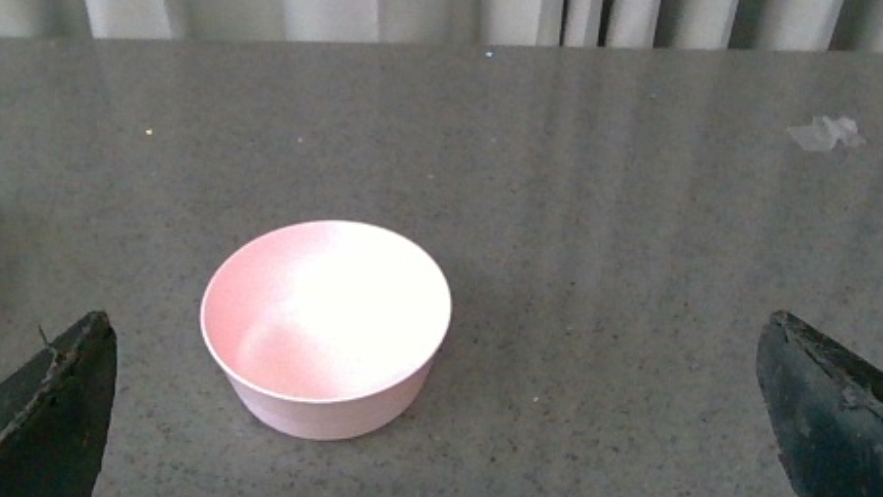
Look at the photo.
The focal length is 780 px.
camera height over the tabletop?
308 mm
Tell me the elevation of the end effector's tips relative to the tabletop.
234 mm
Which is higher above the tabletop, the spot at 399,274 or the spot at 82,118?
the spot at 399,274
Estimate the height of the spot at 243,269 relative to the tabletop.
35 mm
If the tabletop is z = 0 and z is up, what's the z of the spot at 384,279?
20 mm
